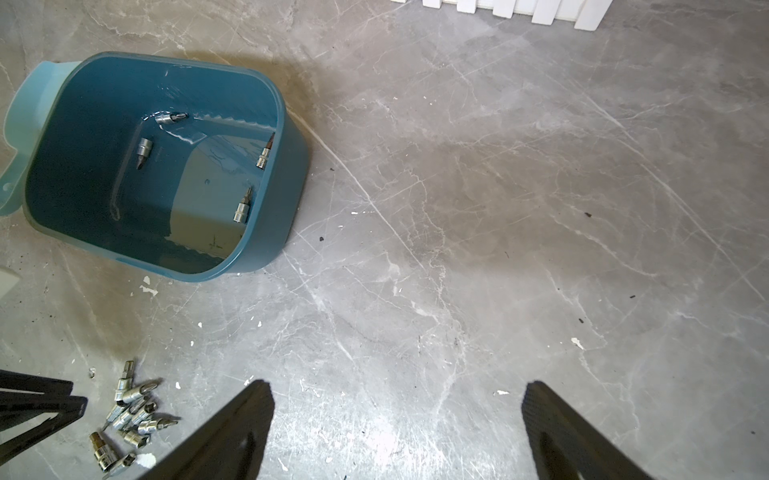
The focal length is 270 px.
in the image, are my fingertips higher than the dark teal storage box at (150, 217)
No
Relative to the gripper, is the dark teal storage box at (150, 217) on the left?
Yes
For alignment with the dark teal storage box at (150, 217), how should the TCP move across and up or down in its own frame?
Left: 26.5 centimeters, down: 2.3 centimeters
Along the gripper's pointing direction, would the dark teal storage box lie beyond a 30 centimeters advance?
No
